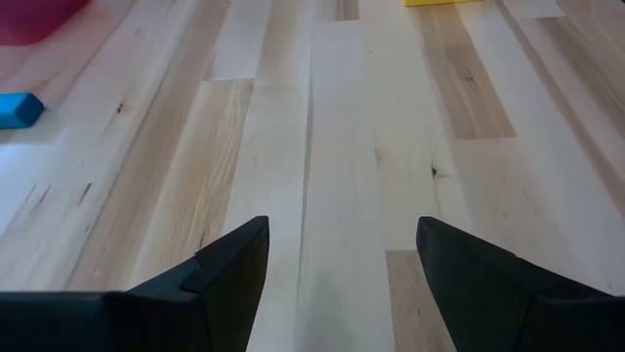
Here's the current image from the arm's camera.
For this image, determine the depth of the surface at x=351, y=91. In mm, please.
233 mm

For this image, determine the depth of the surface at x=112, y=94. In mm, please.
252 mm

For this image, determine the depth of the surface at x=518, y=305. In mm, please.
62 mm

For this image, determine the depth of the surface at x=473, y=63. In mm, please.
242 mm

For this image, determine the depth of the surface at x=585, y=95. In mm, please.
213 mm

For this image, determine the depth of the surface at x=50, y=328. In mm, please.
35 mm

